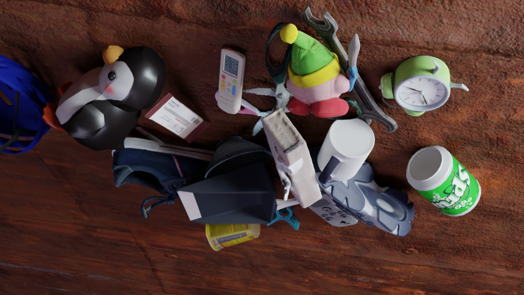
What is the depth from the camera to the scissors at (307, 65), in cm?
77.0
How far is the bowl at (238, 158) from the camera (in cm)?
93.6
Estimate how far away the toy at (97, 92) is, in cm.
78.3
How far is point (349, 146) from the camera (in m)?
0.811
